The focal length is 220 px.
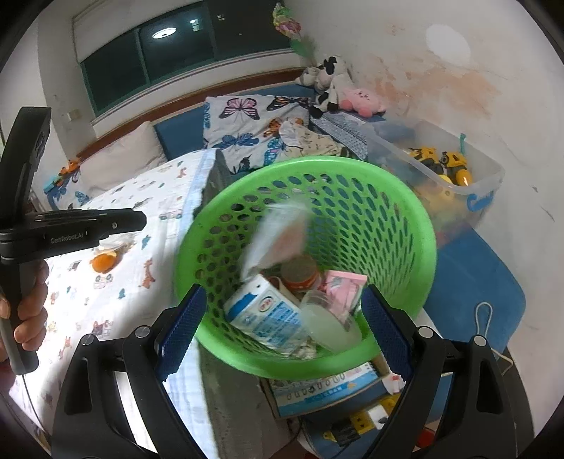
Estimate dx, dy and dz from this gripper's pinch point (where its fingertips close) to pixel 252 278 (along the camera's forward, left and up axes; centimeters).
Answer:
(12.0, 3.8, -2.2)

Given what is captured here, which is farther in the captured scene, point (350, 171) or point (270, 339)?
point (350, 171)

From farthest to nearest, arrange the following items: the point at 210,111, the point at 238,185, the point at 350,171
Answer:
the point at 210,111 > the point at 238,185 > the point at 350,171

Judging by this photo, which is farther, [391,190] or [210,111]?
[210,111]

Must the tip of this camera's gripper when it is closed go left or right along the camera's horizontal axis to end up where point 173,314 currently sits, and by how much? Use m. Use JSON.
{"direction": "left", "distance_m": 0.049}

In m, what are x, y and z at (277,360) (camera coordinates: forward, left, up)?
(0.132, 0.004, -0.092)

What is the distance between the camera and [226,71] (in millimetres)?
1474

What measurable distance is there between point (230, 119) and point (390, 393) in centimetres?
124.6

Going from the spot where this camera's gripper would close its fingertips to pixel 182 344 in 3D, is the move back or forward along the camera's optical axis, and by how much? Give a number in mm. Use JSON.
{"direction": "back", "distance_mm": 52}

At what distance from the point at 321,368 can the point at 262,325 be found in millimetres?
123

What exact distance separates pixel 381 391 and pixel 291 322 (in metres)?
0.260

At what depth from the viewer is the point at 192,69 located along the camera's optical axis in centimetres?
143.9

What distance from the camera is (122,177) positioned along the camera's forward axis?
0.961 m

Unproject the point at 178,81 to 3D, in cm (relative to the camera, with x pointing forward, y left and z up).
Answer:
(140.4, 90.5, 126.5)

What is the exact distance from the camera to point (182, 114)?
3.415ft

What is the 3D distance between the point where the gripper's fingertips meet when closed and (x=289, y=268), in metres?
0.203

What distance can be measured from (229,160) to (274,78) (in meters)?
0.775

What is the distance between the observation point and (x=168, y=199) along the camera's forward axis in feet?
1.231

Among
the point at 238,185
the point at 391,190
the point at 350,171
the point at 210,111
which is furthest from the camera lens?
the point at 210,111

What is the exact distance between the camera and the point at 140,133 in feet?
3.122

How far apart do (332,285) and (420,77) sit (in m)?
0.824

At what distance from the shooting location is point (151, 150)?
1011mm

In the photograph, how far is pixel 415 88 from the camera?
60.6 cm

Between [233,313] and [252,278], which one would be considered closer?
[233,313]

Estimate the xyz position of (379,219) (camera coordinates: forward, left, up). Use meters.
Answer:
(0.265, -0.125, 0.011)

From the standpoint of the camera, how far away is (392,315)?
8.0cm

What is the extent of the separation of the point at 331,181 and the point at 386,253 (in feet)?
0.406
